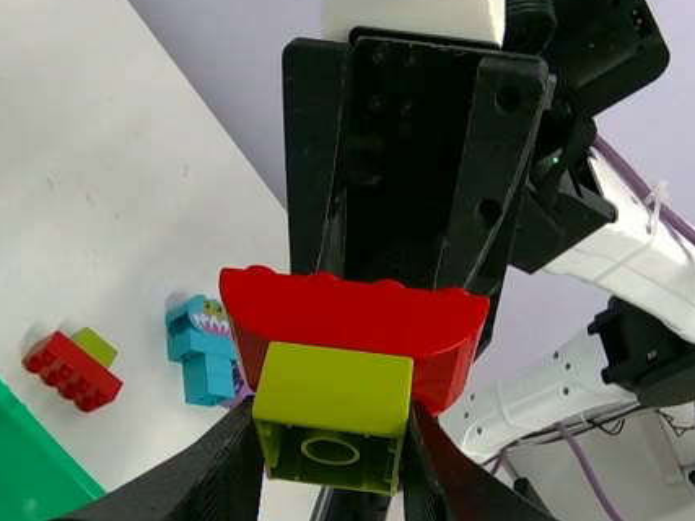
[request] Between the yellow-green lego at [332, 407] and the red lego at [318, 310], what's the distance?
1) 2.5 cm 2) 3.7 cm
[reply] 1
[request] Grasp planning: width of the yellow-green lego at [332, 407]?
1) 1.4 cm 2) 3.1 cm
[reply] 2
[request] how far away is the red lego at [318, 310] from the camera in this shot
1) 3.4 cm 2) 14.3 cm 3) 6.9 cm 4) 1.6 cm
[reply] 2
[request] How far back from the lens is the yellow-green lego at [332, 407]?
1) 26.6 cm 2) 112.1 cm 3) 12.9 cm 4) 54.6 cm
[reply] 3
